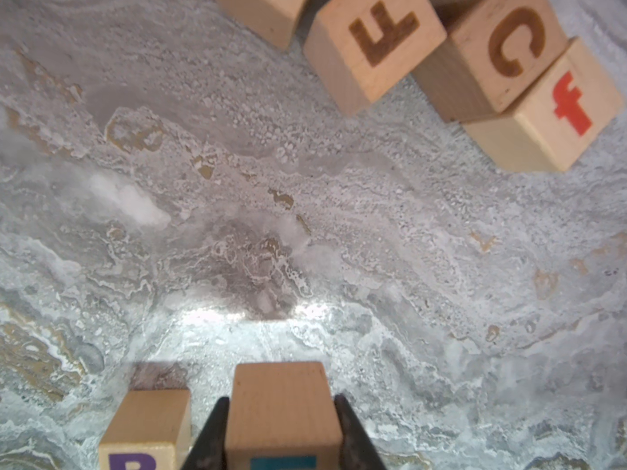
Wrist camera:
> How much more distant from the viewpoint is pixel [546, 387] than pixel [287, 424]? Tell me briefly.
Roughly 10.3 cm.
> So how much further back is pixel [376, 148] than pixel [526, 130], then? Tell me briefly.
It's 2.1 cm deeper.
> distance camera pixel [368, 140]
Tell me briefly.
About 13.0 cm from the camera.
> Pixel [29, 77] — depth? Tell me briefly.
Its depth is about 10.1 cm.
